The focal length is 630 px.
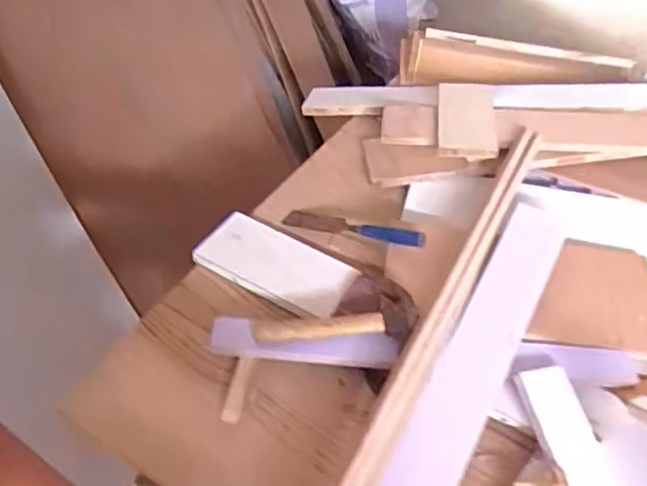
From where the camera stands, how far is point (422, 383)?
2.516 ft

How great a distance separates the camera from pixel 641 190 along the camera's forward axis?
107.7 centimetres

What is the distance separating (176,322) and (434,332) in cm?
35.6

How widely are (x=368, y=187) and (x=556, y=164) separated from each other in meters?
0.325

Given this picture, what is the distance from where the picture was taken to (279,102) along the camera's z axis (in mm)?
1940

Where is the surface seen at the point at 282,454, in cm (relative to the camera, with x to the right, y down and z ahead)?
(-5.0, 25.7, 76.4)

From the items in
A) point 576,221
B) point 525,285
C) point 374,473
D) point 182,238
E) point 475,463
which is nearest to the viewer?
point 374,473

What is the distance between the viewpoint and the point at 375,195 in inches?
43.00

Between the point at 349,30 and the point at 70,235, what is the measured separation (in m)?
1.630

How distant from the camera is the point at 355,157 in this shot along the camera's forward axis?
1.148m

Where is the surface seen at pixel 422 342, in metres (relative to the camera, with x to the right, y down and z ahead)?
(0.124, 0.124, 0.781)

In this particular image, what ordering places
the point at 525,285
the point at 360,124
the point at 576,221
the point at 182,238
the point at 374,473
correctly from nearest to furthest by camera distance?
the point at 374,473 < the point at 525,285 < the point at 576,221 < the point at 360,124 < the point at 182,238

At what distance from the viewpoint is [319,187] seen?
3.793 ft

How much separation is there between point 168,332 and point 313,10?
5.063 feet

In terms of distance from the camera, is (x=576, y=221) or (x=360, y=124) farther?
(x=360, y=124)

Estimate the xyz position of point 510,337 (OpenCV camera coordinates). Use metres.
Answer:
(0.251, 0.126, 0.841)

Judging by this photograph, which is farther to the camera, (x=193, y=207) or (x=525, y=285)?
(x=193, y=207)

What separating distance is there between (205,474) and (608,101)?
0.913 meters

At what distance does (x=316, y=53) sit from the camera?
6.740 ft

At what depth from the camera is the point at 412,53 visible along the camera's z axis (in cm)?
133.9

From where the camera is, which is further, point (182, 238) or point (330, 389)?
point (182, 238)

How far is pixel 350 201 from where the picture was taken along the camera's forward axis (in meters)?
1.111

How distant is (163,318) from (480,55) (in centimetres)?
94.0
